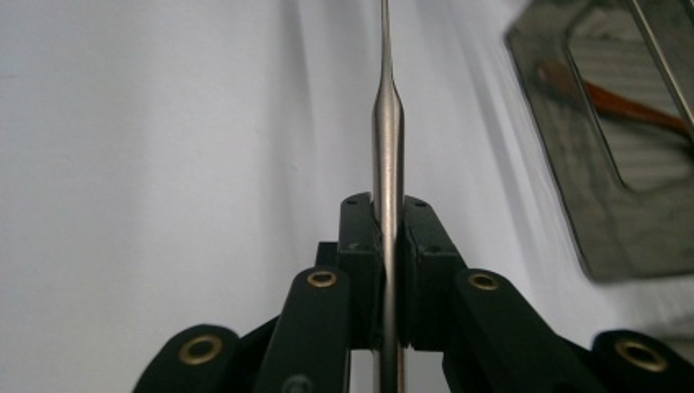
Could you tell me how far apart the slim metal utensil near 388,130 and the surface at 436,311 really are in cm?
4.4 cm.

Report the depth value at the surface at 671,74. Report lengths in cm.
23.7 cm.

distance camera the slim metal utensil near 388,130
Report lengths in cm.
8.9 cm.

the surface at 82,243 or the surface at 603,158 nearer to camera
The surface at 82,243.

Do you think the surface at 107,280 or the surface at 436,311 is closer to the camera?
The surface at 436,311.

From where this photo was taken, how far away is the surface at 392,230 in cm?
8.4 cm.

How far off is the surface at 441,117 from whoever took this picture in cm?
17.4 cm.

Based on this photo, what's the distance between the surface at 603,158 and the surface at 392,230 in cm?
12.6 cm.

